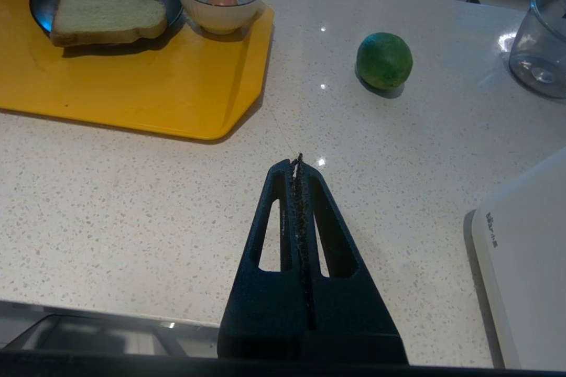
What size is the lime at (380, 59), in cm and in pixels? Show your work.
Physical size ≈ 7.1 cm
Endpoints: (357, 52), (411, 70)
Size in the image = sqrt((411 - 357)^2 + (70 - 52)^2) = 57 px
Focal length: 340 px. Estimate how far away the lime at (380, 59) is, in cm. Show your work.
Depth = focal length * physical size / size in the image = 340 * 7.1 / 57 = 42.4 cm
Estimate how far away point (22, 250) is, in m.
0.300
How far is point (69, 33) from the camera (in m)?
0.400
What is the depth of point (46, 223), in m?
0.314
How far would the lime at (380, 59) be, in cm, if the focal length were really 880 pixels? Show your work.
Depth = focal length * physical size / size in the image = 880 * 7.1 / 57 = 109.6 cm
